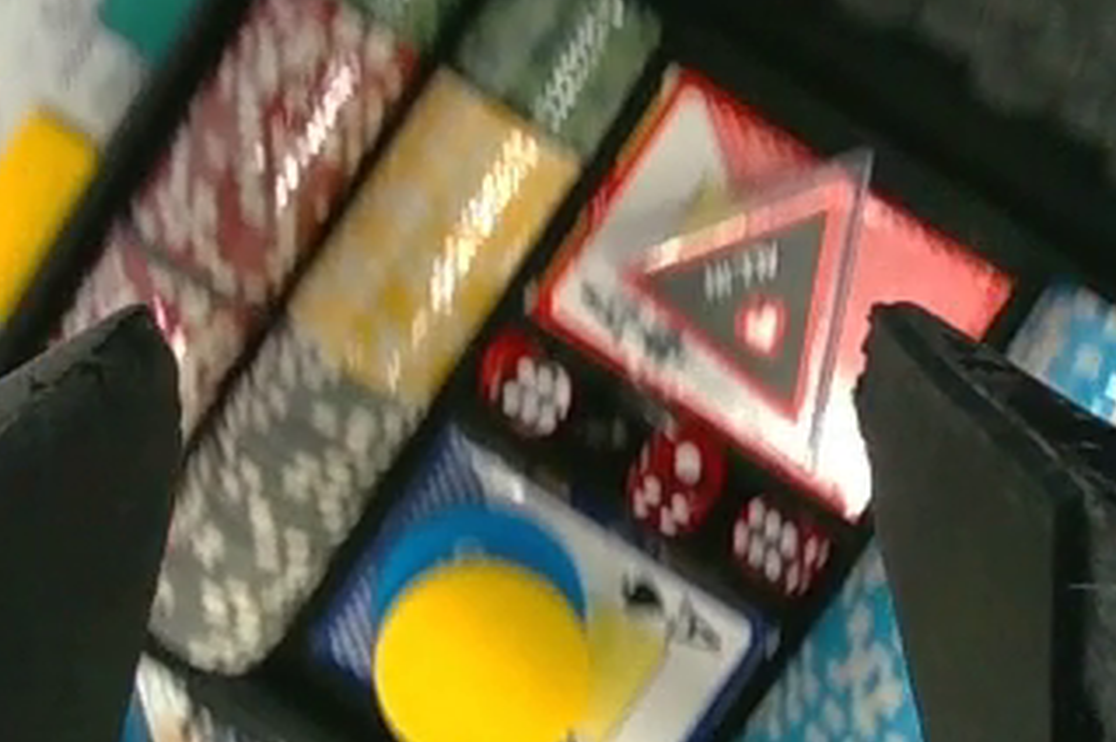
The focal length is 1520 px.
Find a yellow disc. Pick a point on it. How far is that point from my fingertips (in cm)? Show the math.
Where the fingertips would meet: pixel (517, 336), depth ≈ 14.9 cm
Yellow disc: pixel (484, 649), depth ≈ 34.9 cm
Ahead = object depth - fingertip depth = 34.9 - 14.9 = 20.0 cm
Right of the fingertips ≈ -0.9 cm
Down from the fingertips ≈ 9.7 cm
Distance = sqrt(ahead^2 + right^2 + down^2) = sqrt(20.0^2 + (-0.9)^2 + 9.7^2) = 22.2 cm
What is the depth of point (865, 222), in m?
0.342
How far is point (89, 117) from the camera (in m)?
0.390
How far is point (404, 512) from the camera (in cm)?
35.9
